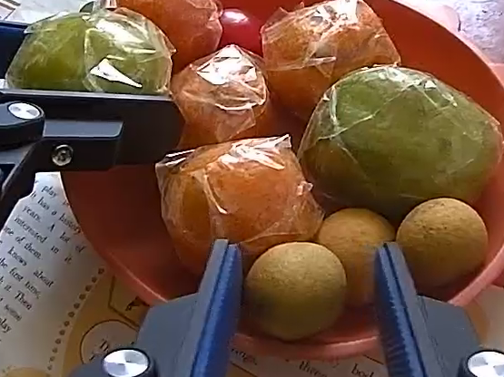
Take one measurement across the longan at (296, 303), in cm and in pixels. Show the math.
True span ≈ 2.3 cm
Opposite edges: (296, 242), (296, 341)
Apparent span = 341 − 242 = 99 px
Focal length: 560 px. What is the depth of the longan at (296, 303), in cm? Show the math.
Distance = focal length × true span / apparent span = 560 × 2.3 / 99 = 13.0 cm
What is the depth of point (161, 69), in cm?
14.5
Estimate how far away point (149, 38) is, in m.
0.147
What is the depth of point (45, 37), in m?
0.143
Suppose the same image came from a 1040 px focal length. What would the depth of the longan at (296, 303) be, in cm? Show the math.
Distance = focal length × true span / apparent span = 1040 × 2.3 / 99 = 24.2 cm
